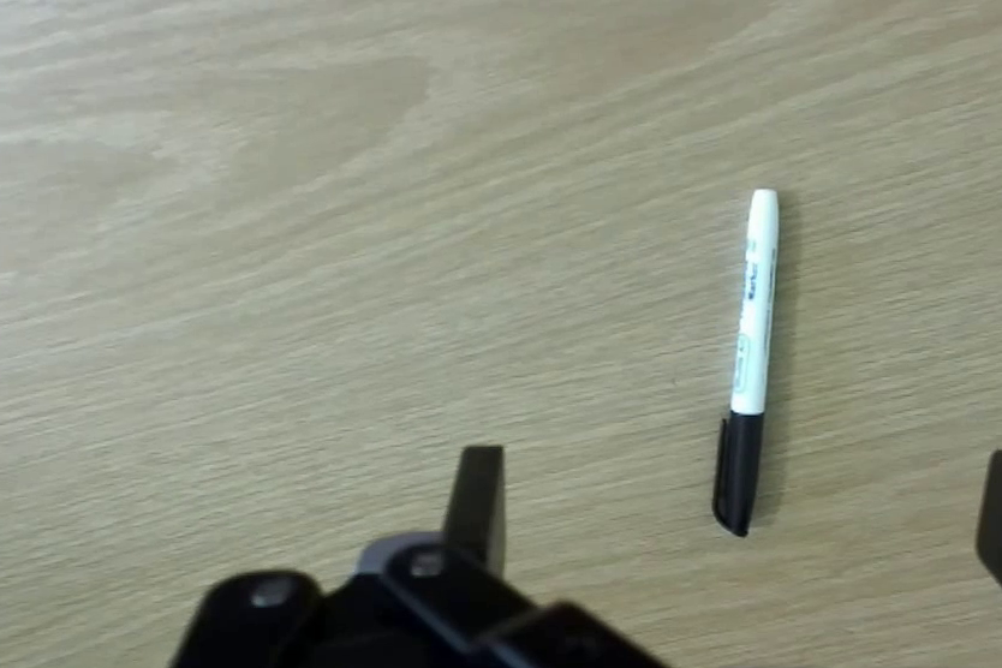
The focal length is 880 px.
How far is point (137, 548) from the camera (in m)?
0.367
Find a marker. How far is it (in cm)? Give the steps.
Location: (753, 345)
Edge pixels: (730, 531), (766, 189)
Span in the image = √((766 - 730)² + (531 - 189)²) = 344 px
Physical span ≈ 13.7 cm
Depth = focal length · physical span / span in the image = 880 · 13.7 / 344 = 35.0 cm
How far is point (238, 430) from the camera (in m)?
0.356
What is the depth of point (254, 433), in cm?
35.7
